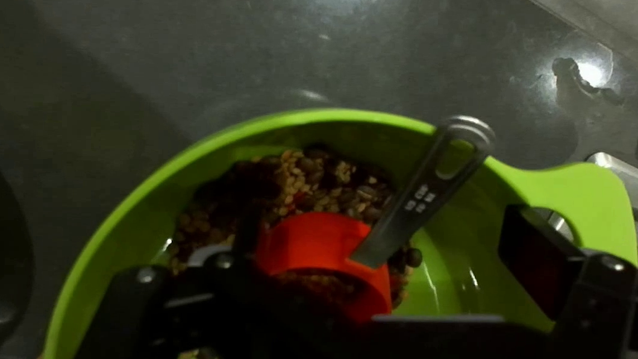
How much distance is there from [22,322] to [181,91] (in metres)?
0.145

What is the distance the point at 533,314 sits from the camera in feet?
0.633

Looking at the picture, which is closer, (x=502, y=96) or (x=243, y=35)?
(x=243, y=35)

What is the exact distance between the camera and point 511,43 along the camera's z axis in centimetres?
23.8

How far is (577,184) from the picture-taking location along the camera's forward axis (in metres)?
0.167

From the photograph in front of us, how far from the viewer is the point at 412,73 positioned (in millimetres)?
231

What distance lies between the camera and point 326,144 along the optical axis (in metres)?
0.204

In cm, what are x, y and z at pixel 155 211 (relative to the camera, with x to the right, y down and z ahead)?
(-6.5, 1.3, 17.4)

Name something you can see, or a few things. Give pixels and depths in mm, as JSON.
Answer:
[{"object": "grey handle", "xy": [423, 199], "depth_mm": 154}, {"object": "red measuring cup", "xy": [315, 236], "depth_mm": 194}, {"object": "mix", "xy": [306, 177], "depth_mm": 207}, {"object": "desk", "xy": [218, 47], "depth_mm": 209}]

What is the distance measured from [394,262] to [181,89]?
0.458 feet

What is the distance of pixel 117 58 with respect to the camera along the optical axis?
0.202m

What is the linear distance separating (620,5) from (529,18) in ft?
2.425

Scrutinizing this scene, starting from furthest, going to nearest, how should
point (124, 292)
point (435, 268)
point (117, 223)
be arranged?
1. point (435, 268)
2. point (117, 223)
3. point (124, 292)

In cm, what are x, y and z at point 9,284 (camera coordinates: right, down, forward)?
(-15.5, 5.3, 21.8)

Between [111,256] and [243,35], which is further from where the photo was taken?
[243,35]

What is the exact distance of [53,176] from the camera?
0.209m

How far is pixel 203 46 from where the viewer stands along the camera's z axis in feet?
0.682

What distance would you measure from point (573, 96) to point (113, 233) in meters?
0.245
